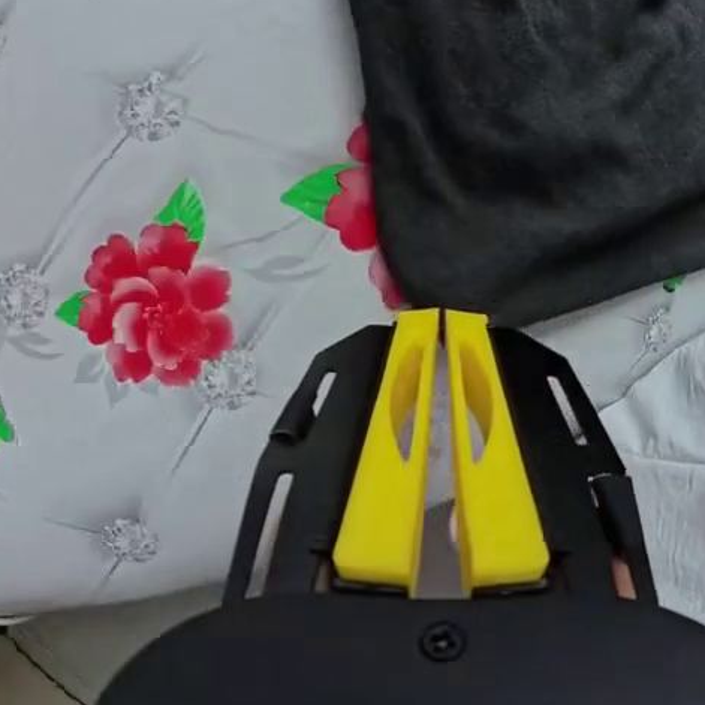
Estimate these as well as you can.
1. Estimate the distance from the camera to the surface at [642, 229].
231mm
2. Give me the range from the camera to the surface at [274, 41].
182mm
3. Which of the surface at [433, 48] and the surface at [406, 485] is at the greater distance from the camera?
the surface at [433, 48]
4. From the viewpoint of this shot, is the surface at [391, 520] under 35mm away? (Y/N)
N
